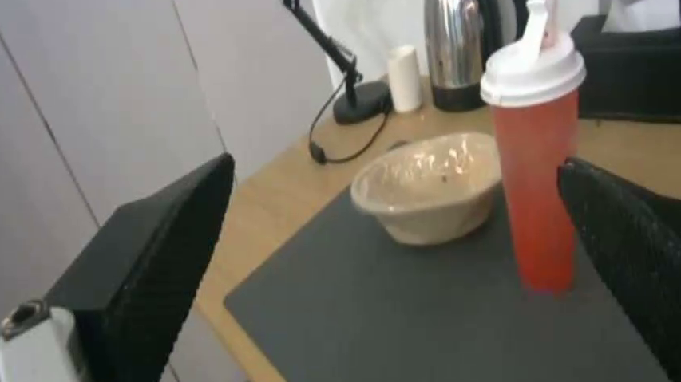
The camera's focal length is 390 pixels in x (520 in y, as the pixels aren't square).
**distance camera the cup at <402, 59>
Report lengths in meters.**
About 0.821 m.

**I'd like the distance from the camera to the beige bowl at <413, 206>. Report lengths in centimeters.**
About 47.4 cm.

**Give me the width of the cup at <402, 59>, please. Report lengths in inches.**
About 2.5 in.

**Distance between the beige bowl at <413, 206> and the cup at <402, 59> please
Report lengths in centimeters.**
About 40.5 cm.

